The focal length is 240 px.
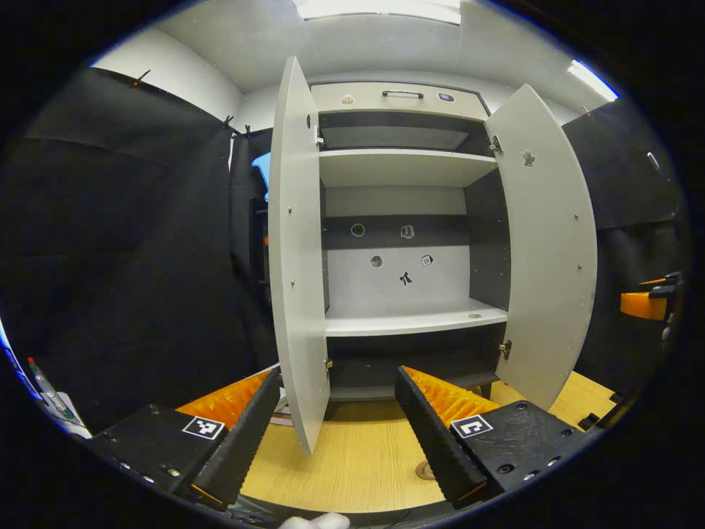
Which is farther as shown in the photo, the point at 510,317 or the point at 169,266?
the point at 169,266

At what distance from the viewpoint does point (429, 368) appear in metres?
0.584

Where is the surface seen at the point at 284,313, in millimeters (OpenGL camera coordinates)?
(-71, -58, -231)

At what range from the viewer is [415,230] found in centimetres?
73.0

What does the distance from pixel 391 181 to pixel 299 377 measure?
65.3cm

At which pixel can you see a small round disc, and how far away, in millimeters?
(475,316), 512 millimeters

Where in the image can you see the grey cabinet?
[399, 95]

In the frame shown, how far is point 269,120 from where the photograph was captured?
137.1cm

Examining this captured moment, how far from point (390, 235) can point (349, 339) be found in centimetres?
40.5

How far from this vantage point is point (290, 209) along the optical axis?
260mm

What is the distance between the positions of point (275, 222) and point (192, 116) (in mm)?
1043

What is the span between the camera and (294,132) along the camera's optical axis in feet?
0.894

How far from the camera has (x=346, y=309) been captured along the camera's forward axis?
2.223 ft

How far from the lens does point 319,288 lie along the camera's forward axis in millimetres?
433

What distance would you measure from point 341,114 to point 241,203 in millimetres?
776

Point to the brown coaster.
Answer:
(423, 470)

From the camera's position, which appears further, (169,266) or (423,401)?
(169,266)

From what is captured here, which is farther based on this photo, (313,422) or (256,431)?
(313,422)

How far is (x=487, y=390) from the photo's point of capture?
0.505m

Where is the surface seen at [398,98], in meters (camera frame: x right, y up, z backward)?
(0.130, 0.494, -0.456)
